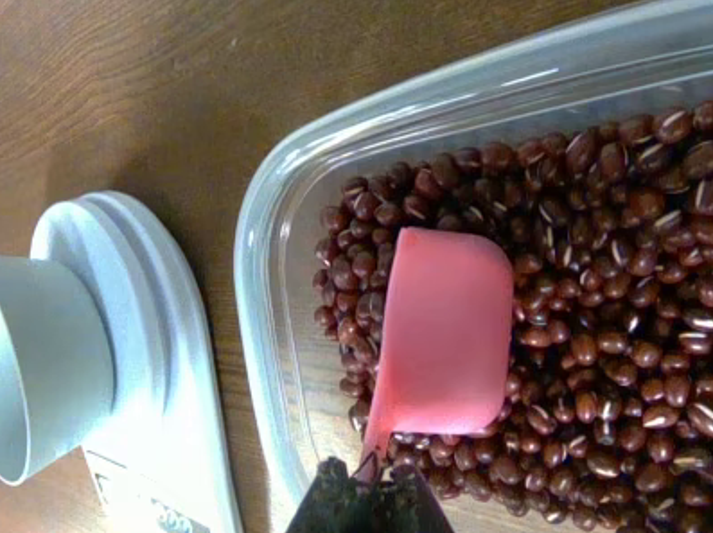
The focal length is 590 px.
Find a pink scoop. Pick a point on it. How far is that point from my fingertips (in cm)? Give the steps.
Where the fingertips would meet: at (379, 493), depth ≈ 9.5 cm
Pink scoop: at (444, 359), depth ≈ 11.6 cm
Ahead = object depth − fingertip depth = 11.6 − 9.5 = 2.1 cm
Right of the fingertips ≈ 1.3 cm
Down from the fingertips ≈ -1.9 cm
Distance = √(ahead² + right² + down²) = √(2.1² + 1.3² + (-1.9)²) = 3.1 cm
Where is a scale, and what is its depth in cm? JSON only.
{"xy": [157, 449], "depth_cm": 31.8}
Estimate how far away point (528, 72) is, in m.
0.10
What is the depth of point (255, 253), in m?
0.15
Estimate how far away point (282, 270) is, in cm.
15.4
